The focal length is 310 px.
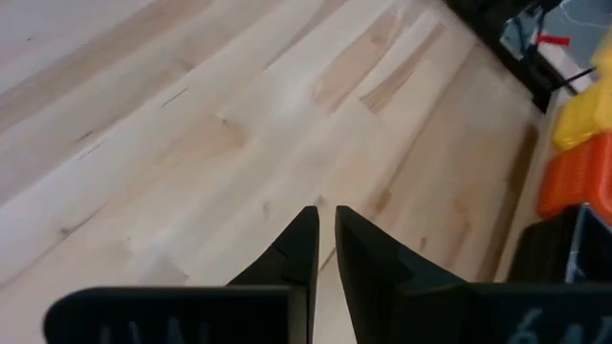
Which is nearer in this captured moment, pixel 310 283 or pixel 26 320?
pixel 310 283

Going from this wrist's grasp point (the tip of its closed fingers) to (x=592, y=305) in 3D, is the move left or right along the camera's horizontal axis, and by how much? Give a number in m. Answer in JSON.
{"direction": "right", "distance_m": 0.024}

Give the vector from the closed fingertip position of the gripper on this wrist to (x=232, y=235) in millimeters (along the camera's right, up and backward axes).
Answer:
(-70, -37, -165)

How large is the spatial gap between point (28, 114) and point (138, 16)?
5.18 inches

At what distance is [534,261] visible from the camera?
1.043ft

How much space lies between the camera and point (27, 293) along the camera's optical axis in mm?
211

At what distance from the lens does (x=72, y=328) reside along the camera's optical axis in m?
0.04

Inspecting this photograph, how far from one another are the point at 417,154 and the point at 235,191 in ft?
0.75

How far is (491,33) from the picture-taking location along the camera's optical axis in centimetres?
49.3

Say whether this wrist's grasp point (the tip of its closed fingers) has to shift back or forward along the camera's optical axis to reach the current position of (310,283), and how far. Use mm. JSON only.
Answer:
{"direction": "back", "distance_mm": 47}

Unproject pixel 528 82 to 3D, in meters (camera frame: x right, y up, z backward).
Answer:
(0.379, 0.150, -0.515)

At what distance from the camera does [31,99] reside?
0.803 feet

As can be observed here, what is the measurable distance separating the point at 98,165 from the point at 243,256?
0.14 meters

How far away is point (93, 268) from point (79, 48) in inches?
7.40

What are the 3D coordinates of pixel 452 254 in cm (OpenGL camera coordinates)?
(17.6, -9.5, -36.0)

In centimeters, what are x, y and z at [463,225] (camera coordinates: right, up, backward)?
(19.8, -6.5, -37.9)

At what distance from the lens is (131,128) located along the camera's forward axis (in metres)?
0.27

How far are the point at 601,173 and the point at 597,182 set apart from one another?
1.3cm

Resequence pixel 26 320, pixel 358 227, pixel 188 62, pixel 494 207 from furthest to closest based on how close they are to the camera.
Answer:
pixel 494 207 > pixel 188 62 > pixel 26 320 > pixel 358 227

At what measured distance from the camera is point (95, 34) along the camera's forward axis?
27.8 centimetres

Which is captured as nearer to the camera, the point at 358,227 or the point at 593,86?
the point at 358,227

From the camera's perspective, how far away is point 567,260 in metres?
0.28

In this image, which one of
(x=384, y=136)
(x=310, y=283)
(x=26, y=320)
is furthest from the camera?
(x=384, y=136)

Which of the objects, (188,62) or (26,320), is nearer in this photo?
(26,320)

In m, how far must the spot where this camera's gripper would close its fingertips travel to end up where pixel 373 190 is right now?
0.24

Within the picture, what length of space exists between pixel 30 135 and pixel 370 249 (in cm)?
28.3

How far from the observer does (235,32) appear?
1.100 feet
